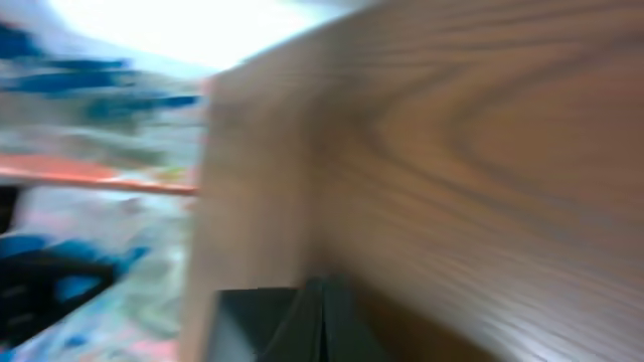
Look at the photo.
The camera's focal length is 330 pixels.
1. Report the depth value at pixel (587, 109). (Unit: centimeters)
Approximately 13.7 centimeters.
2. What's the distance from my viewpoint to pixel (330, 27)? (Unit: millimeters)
That's 336 millimeters.
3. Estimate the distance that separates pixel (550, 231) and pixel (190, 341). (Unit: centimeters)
Somewhere around 84.8 centimeters.
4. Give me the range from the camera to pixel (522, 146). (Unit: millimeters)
Somewhere near 159 millimeters.
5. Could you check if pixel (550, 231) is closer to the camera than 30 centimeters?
yes
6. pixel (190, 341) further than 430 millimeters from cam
yes
